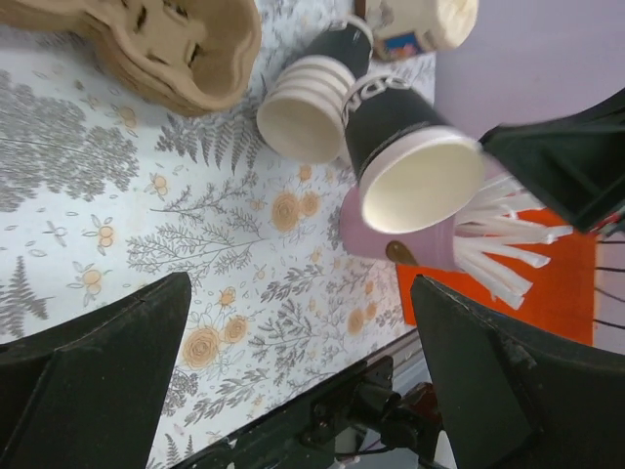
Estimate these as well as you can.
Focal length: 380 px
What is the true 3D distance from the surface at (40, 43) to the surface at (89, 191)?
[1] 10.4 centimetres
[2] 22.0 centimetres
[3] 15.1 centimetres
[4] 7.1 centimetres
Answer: 1
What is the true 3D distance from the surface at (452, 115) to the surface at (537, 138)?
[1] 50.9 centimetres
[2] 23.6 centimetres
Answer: 1
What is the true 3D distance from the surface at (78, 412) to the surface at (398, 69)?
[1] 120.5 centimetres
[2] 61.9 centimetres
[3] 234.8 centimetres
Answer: 2
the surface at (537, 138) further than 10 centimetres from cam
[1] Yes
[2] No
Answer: 1
